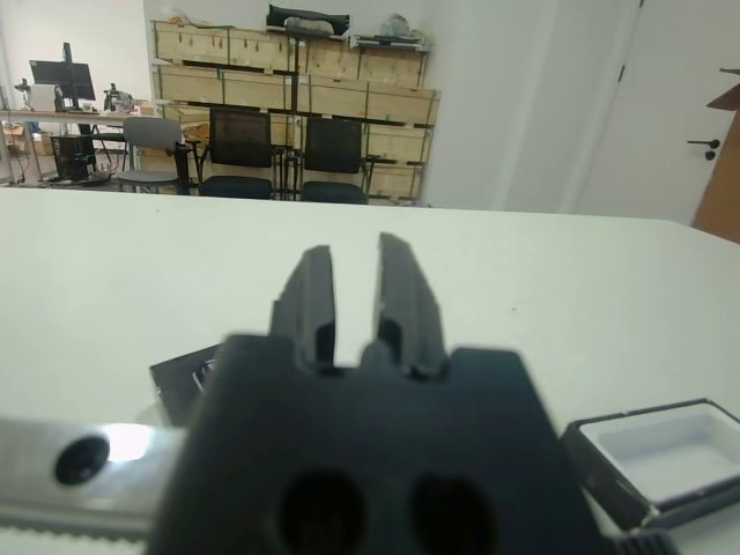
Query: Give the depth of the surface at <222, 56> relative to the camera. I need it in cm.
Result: Depth: 227.9 cm.
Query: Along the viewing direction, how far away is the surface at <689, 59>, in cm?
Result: Looks like 146.1 cm.
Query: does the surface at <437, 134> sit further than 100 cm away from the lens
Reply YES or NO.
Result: YES
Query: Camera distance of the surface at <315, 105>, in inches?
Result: The camera is 96.4 in from the surface at <315, 105>.
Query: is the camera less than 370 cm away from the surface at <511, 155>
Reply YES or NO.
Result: YES
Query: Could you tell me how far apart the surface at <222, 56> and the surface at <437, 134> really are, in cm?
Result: approx 162.5 cm
